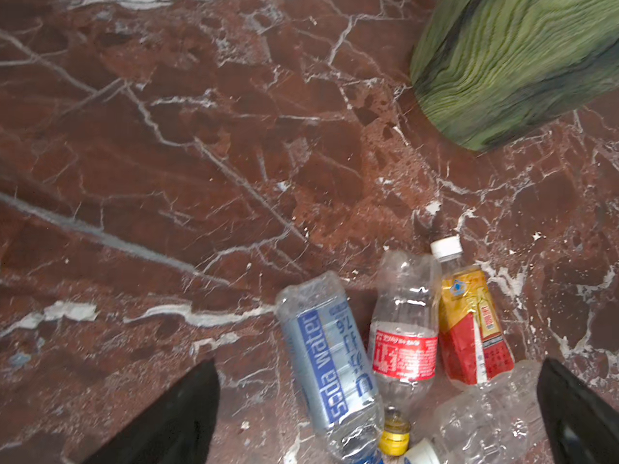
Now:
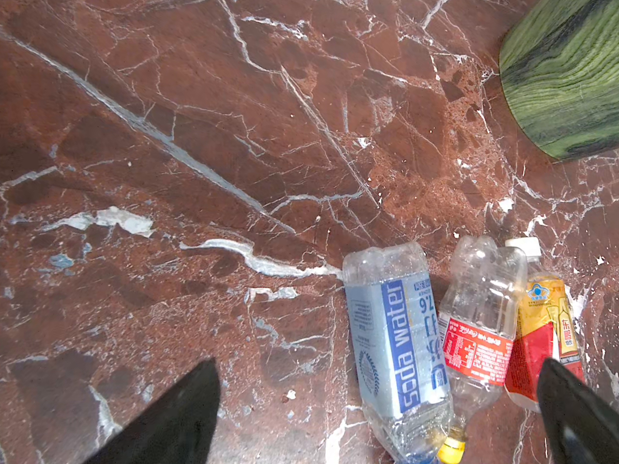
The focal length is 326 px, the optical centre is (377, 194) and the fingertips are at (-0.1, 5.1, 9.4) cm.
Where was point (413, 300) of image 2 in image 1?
[330, 325]
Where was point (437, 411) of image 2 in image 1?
[367, 414]
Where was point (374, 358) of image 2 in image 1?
[302, 382]
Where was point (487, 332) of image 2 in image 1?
[406, 336]
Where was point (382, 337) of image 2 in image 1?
[304, 363]
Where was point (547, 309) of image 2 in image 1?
[466, 301]
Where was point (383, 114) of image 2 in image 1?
[299, 155]
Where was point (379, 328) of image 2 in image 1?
[301, 356]
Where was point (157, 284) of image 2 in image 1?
[108, 358]
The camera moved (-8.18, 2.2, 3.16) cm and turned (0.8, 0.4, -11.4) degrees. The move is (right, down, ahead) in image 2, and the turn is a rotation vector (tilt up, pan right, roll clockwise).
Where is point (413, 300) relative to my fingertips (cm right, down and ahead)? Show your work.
In image 1: (330, 325)
Lens distortion: small
Corrected for the turn = (330, 325) rotated by (-0.8, -0.4, 11.4) degrees = (302, 318)
Shift in x = 302 − 413 = -111 px
Pixels from centre = 302 − 377 = -75 px
Depth = (focal length × move right − pixels from centre × move ahead) ÷ shift = (326 × (-8.18) − (-75) × 3.16) ÷ (-111) = (-2666.68 − (-237)) ÷ (-111) = -2429.68 ÷ (-111) = 21.9 cm
Right of the camera ≈ 2.4 cm
Down from the camera ≈ 6.7 cm
Offset = (right, down, depth) − fingertips = (2.4, 6.7, 21.9) − (-0.1, 5.1, 9.4) = (2.5, 1.6, 12.5) cm
Would the fingertips close on that exact spot? no
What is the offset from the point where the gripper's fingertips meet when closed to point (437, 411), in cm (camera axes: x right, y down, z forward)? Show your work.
In image 1: (367, 414)
Lens distortion: small
Corrected for the turn = (367, 414) rotated by (-0.8, -0.4, 11.4) degrees = (320, 414)
Shift in x = 320 − 437 = -117 px
Pixels from centre = 320 − 377 = -57 px
Depth = (focal length × move right − pixels from centre × move ahead) ÷ shift = (326 × (-8.18) − (-57) × 3.16) ÷ (-117) = (-2666.68 − (-180.12)) ÷ (-117) = -2486.56 ÷ (-117) = 21.3 cm
Right of the camera ≈ 3.9 cm
Down from the camera ≈ 13.2 cm
Offset = (right, down, depth) − fingertips = (3.9, 13.2, 21.3) − (-0.1, 5.1, 9.4) = (4.0, 8.1, 11.9) cm
Would the fingertips close on that exact spot? no
